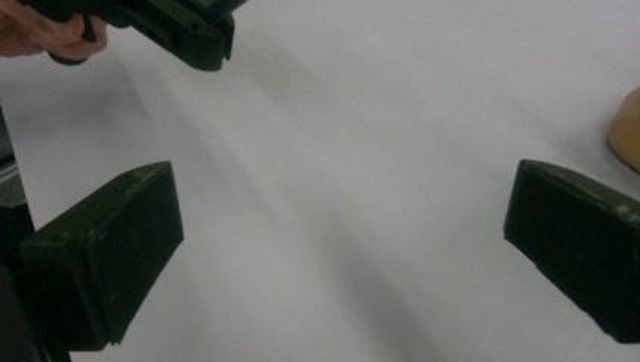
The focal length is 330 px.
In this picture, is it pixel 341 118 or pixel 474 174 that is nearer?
pixel 474 174

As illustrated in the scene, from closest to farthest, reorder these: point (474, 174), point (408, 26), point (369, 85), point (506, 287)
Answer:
point (506, 287) → point (474, 174) → point (369, 85) → point (408, 26)

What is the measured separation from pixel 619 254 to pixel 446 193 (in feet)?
0.421

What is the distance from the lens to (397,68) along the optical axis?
0.245 m

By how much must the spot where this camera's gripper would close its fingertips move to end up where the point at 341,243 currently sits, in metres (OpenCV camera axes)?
(0.003, 0.028, 0.069)

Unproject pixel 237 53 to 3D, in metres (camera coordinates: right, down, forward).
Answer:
(-0.068, -0.106, 0.273)

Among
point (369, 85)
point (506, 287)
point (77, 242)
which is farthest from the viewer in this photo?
point (369, 85)

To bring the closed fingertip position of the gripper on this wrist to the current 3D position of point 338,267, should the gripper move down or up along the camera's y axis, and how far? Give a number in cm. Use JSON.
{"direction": "down", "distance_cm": 4.0}

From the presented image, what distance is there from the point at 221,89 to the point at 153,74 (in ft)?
0.217

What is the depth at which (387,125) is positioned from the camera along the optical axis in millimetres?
219

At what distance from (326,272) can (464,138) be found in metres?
0.121

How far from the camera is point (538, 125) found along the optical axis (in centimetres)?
20.8

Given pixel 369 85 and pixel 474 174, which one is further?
pixel 369 85

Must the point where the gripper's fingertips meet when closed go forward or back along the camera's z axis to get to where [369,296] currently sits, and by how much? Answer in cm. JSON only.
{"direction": "forward", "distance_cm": 5.3}

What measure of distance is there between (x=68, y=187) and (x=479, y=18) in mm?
332

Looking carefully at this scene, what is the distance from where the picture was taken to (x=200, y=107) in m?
0.245

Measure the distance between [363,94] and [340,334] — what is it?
0.519ft

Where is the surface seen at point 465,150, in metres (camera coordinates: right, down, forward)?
(0.091, -0.019, 0.204)

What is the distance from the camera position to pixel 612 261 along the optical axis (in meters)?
0.064

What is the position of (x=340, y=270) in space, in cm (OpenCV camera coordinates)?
(1.1, 4.8, 17.4)

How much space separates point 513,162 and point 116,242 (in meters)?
0.207

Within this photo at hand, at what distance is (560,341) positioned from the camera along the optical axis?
0.147m

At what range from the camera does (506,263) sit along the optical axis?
167 millimetres

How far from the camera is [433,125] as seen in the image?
0.706ft

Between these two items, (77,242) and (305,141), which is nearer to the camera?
(77,242)

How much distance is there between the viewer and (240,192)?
0.204 meters

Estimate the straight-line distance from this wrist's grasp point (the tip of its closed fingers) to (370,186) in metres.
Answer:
0.088
